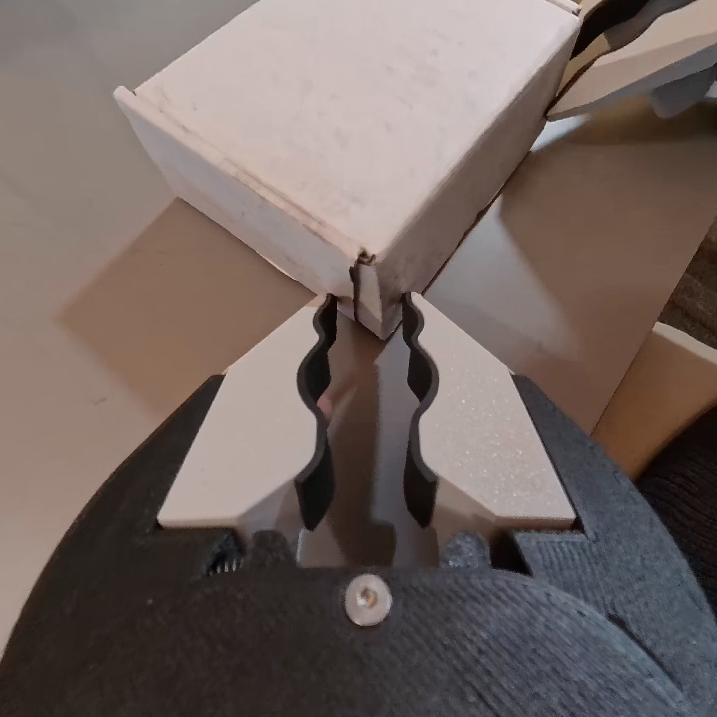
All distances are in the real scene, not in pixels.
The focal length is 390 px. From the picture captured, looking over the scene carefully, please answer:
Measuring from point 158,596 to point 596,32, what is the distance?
26.3cm

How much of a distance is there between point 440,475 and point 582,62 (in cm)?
28.4

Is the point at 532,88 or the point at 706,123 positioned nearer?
the point at 532,88

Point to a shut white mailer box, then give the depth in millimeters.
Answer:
[352, 98], 133 millimeters

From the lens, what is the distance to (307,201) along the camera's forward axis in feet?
0.394

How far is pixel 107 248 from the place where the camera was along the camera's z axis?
0.560 ft

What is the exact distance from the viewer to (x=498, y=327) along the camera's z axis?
17.3 centimetres

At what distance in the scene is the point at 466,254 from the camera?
182 millimetres

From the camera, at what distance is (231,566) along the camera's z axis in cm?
6.5

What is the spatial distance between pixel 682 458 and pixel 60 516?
29.8cm

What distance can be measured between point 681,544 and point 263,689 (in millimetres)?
222

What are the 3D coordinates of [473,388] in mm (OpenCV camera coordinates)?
(27, 6, 90)

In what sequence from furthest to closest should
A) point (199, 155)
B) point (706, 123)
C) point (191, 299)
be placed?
point (706, 123) → point (191, 299) → point (199, 155)

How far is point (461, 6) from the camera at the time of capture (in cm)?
14.7

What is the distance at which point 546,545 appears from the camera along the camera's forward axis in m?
0.061

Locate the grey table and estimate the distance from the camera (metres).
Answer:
[12,273], 0.165 metres

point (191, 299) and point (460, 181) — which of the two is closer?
point (460, 181)

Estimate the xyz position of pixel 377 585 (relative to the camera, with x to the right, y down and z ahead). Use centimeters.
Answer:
(0.3, 3.0, 5.4)

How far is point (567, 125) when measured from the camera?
20.9 cm
